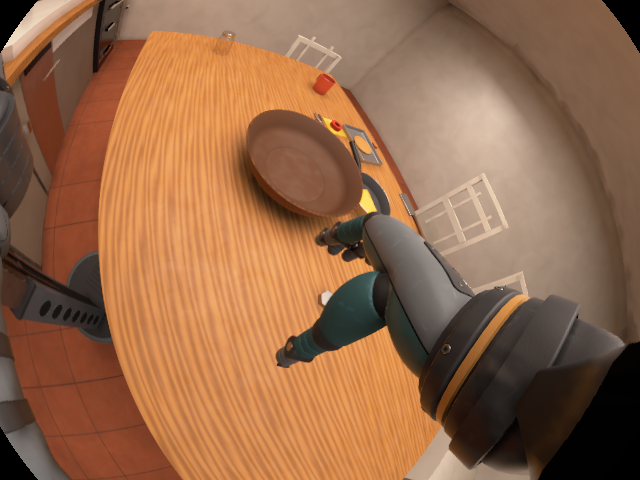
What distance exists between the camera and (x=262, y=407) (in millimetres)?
348

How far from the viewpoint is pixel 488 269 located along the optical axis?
8.453 ft

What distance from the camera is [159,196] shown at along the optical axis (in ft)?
1.260

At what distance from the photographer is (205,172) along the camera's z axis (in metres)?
0.471

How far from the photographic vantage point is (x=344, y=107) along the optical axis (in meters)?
1.080

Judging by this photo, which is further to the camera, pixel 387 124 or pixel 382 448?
pixel 387 124

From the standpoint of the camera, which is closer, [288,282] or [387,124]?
[288,282]

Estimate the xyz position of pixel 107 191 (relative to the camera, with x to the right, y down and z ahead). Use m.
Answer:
(-0.444, -0.101, 0.308)

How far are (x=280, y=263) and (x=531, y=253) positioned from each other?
333.1 centimetres

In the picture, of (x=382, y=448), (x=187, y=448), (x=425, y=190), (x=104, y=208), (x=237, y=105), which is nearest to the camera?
(x=187, y=448)

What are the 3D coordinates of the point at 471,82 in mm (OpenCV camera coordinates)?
(2267, -2357, 2199)

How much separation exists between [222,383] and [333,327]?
14.45 inches

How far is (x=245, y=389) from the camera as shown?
1.140 feet

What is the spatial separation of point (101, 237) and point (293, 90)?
93.3 cm

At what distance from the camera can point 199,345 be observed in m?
0.336

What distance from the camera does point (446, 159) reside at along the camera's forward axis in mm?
2846

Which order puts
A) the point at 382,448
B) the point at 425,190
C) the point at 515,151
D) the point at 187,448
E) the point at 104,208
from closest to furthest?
the point at 187,448, the point at 104,208, the point at 382,448, the point at 515,151, the point at 425,190

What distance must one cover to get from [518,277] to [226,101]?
169.1 centimetres

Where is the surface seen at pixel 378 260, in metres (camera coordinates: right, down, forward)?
(0.029, 0.010, 0.106)

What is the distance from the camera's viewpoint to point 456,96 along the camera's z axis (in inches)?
96.61

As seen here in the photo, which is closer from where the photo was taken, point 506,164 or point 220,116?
point 220,116

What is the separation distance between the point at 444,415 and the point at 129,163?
1.990 ft

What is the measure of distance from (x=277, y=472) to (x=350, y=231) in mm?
531
